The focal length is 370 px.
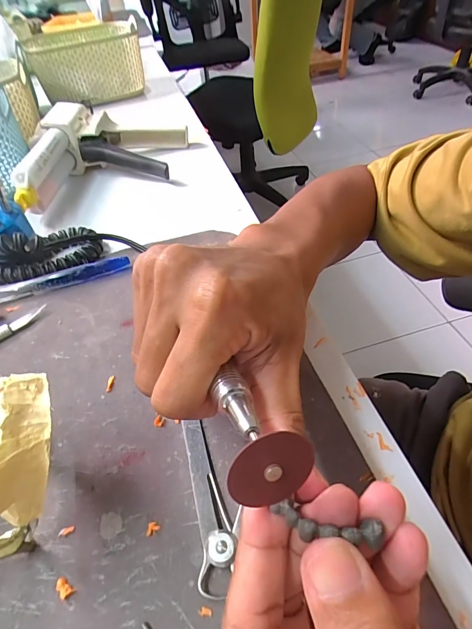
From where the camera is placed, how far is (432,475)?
407 mm

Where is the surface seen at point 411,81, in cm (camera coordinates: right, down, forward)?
(111.6, -148.5, 233.6)

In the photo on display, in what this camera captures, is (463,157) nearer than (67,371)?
No

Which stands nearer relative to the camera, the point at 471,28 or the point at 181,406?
the point at 181,406

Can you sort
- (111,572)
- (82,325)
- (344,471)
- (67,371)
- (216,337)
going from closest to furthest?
1. (216,337)
2. (111,572)
3. (344,471)
4. (67,371)
5. (82,325)

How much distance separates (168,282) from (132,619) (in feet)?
0.444

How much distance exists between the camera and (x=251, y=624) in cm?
10.2

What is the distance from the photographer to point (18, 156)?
37.6 centimetres

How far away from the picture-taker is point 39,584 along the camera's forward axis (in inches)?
6.18

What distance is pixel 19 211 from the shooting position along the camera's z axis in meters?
0.309

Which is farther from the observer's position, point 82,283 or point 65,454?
point 82,283

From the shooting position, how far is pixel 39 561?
163 millimetres

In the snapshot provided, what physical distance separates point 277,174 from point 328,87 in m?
1.134

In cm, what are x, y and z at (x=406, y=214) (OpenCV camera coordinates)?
(14.6, -8.6, 31.5)

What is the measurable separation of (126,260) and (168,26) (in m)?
2.424

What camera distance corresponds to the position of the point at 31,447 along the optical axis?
0.131 meters

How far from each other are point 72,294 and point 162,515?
18.0 cm

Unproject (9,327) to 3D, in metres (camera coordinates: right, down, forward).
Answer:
(-0.157, 0.009, 0.254)

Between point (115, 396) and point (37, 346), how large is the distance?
2.95 inches

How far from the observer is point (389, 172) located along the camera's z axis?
33.0cm

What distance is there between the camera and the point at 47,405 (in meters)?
0.136

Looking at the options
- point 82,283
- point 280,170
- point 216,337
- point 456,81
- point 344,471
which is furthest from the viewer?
point 456,81

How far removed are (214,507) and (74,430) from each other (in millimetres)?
91
